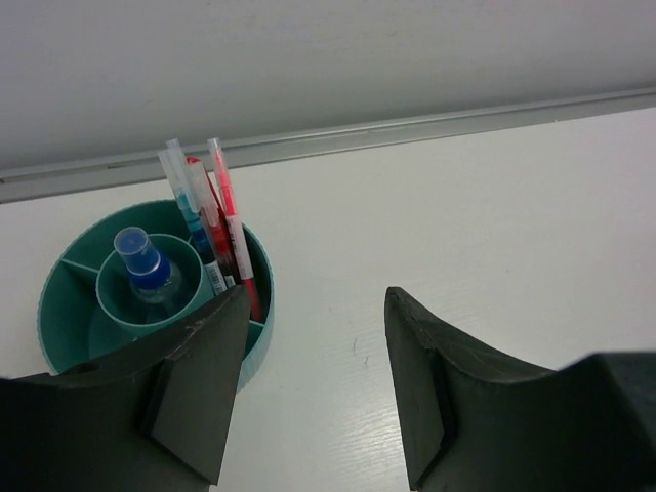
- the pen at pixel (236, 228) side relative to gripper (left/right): Left.
